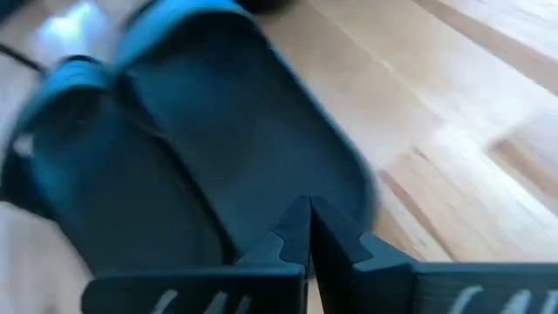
**Question:** Say whether the point at (154,133) sits closer to the lens than the point at (3,287) does. True or false?
**Answer:** True.

**Question:** From this vantage point, how far off is the point at (468,102)? Answer in inches.
**Answer:** 6.0

**Question:** Camera-to-point at (525,174) range? Answer in inches.
**Answer:** 5.2

**Question:** Is it the case that the point at (455,129) is closer to the camera than the point at (389,59)? True or false?
**Answer:** True.

**Question:** distance the point at (154,133) and the point at (343,295)
Answer in inches.
**Answer:** 6.3

**Question:** Could you estimate how far the point at (343,295) is from the camera? Answer in inches.
**Answer:** 2.5

**Question:** What is the direct line distance between the point at (389,59) and the point at (3,287)? Answer in inches.
**Answer:** 12.8

